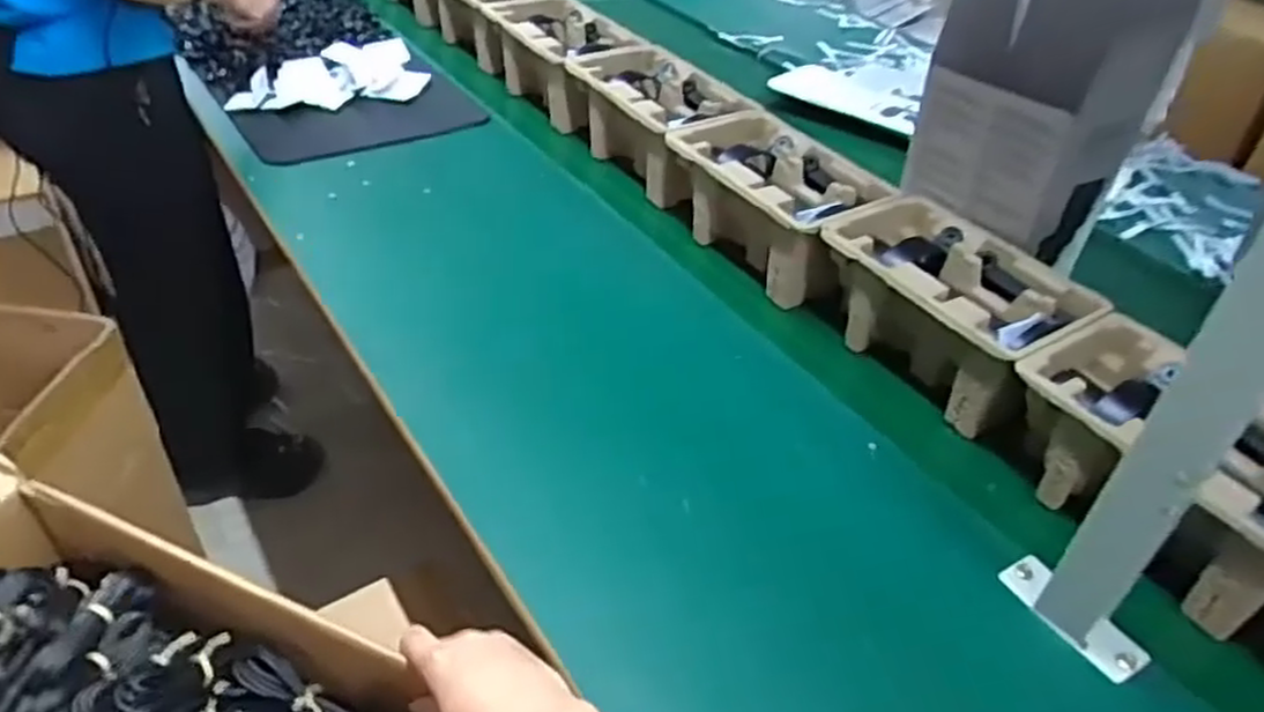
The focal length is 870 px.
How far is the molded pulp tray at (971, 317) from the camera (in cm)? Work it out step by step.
Opposite edges: (820, 232), (1019, 388)
Actual size ≈ 24.3 cm
Size in pixels = √((1019 − 820)² + (388 − 232)²) = 253 px
Depth = focal length × actual size / size in pixels = 870 × 24.3 / 253 = 83.6 cm
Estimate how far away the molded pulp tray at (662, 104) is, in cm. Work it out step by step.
Opposite edges: (566, 62), (755, 106)
Actual size ≈ 24.6 cm
Size in pixels = √((755 − 566)² + (106 − 62)²) = 194 px
Depth = focal length × actual size / size in pixels = 870 × 24.6 / 194 = 110.3 cm
